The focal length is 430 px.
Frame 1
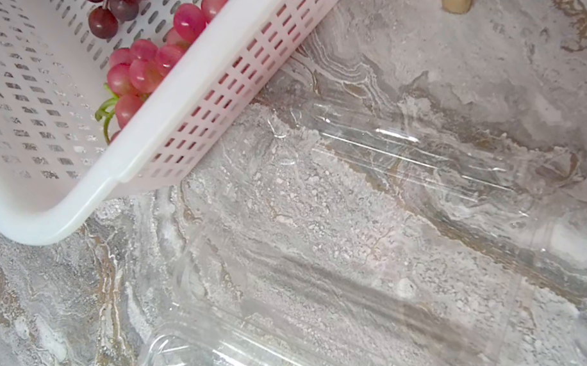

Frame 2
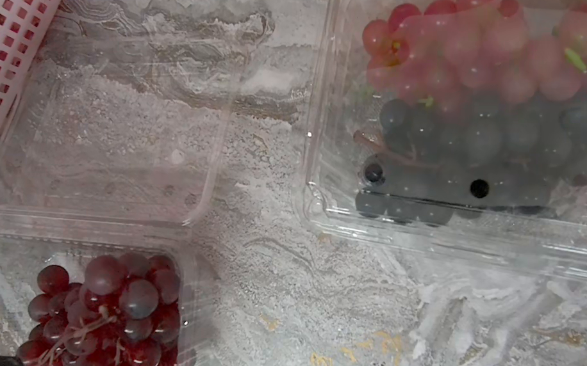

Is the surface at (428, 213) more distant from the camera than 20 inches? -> no
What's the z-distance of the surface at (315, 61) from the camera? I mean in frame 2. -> It's 11.6 inches away.
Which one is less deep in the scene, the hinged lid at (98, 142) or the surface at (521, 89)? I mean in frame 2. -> Pretty sure it's the surface at (521, 89).
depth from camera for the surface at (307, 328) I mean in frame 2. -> It's 10.5 inches away.
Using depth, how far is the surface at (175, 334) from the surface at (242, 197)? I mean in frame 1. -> Estimated: 3.8 inches.
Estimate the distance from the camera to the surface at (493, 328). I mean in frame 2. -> The depth is 9.3 inches.
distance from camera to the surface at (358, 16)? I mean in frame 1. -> I'd estimate 10.8 inches.
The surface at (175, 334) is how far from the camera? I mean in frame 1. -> It's about 11.2 inches away.
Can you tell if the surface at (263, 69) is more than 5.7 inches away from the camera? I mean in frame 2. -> yes
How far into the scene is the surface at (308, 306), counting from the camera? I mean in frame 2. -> The depth is 10.6 inches.
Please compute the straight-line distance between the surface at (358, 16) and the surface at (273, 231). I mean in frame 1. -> Just about 5.3 inches.
